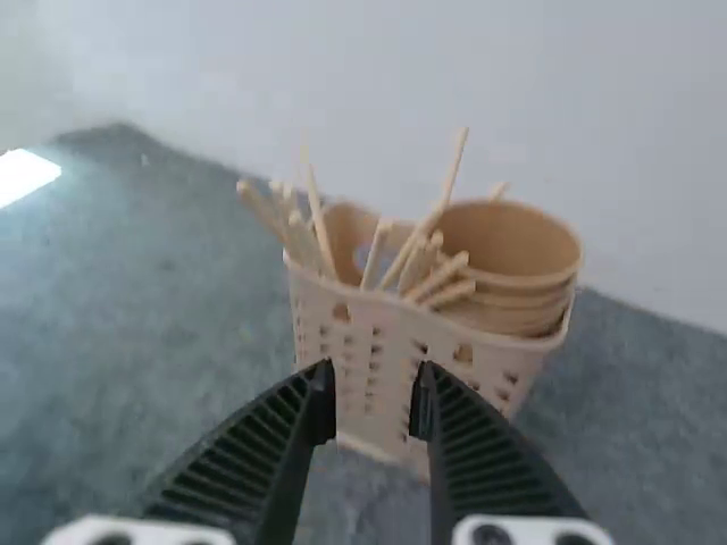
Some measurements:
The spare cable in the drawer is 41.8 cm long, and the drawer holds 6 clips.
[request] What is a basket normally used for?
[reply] Storing or carrying things
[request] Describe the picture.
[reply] A pale perforated basket holding thin sticks and stacked tan cup-like containers sits on a dark grey-green surface before a pale wall, with two black gripper fingers in the foreground.
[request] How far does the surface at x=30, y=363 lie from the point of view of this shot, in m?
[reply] 0.395 metres or so.
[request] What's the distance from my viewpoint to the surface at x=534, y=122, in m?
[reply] Its depth is about 0.459 metres.
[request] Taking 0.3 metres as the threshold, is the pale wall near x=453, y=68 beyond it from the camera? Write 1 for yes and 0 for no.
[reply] 1
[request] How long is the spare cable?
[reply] 41.8 cm
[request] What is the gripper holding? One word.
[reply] Nothing
